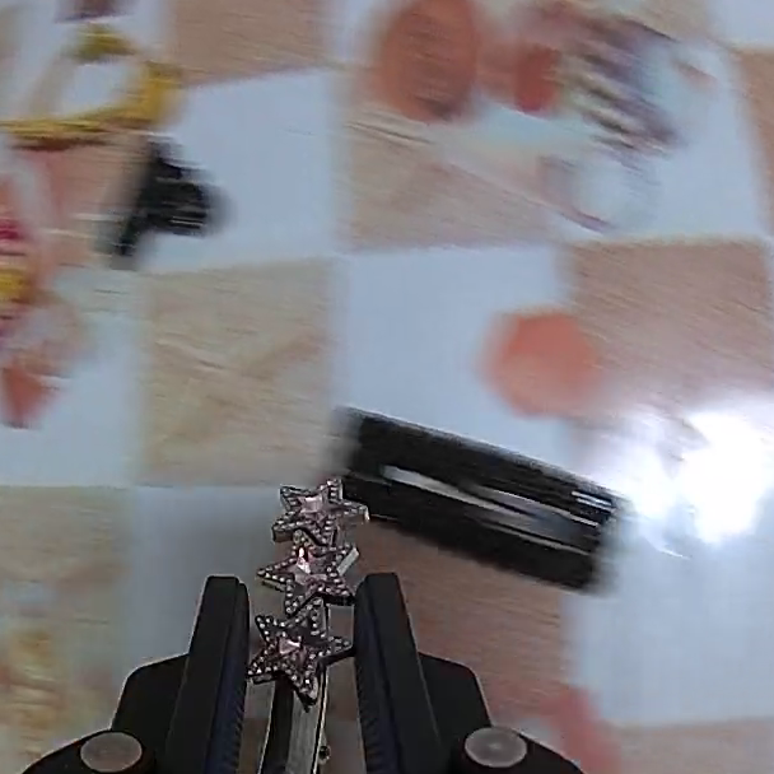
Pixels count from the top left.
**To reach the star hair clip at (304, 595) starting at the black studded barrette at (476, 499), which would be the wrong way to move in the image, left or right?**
right

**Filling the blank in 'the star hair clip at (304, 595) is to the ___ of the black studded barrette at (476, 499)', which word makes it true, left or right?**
left

